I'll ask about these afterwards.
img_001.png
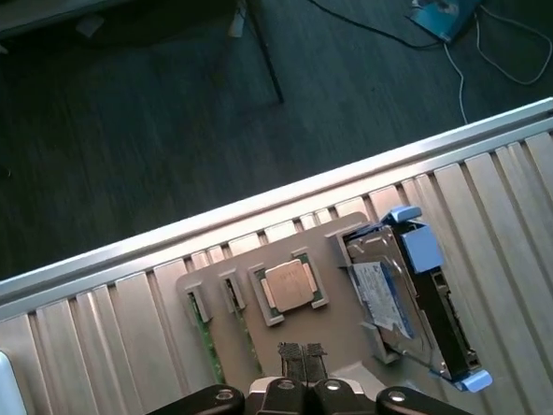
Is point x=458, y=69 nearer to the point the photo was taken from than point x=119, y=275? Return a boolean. false
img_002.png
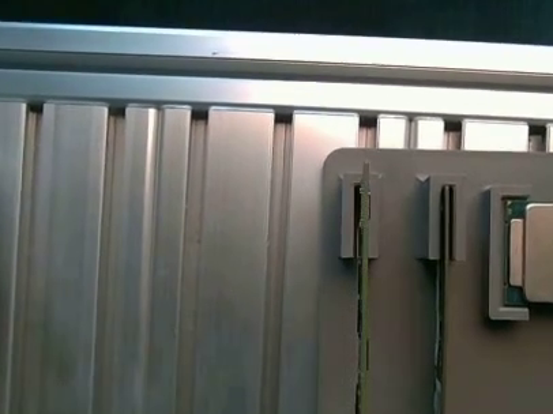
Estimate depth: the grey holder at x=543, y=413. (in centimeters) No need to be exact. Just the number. 22
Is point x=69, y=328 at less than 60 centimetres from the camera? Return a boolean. true
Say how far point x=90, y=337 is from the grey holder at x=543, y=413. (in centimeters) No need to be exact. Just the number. 21
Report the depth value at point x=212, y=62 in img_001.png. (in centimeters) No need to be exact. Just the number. 134
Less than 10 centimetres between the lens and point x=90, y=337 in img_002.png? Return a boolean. false
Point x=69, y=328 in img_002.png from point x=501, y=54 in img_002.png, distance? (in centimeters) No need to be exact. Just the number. 24
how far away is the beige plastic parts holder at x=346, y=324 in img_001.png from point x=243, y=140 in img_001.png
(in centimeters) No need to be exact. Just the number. 101
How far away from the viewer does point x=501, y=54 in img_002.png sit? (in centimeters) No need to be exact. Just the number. 25
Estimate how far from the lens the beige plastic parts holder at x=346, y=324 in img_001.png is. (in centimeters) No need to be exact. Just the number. 37
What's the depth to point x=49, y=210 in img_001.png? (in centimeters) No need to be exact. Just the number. 121
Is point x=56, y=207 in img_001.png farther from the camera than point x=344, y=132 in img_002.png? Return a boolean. true
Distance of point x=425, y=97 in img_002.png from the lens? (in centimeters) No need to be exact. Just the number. 25
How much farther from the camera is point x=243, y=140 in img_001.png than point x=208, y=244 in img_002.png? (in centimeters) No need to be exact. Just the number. 104
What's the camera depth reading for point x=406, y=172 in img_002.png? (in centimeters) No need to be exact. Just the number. 24
